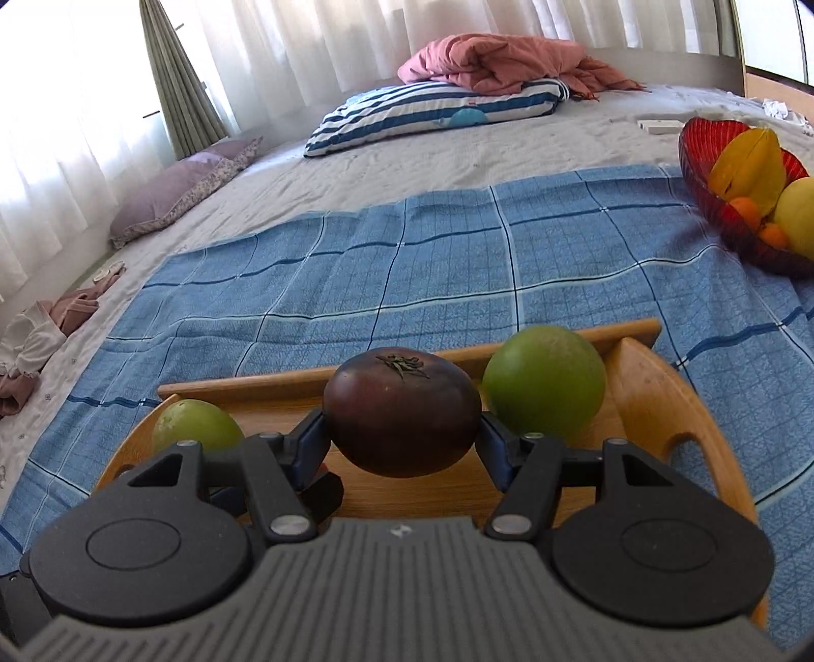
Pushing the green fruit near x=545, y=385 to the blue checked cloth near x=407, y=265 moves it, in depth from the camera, farther
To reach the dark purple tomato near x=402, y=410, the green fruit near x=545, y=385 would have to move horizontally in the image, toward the left.
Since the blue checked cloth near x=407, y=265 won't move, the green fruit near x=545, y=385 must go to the left in the image to meet it.
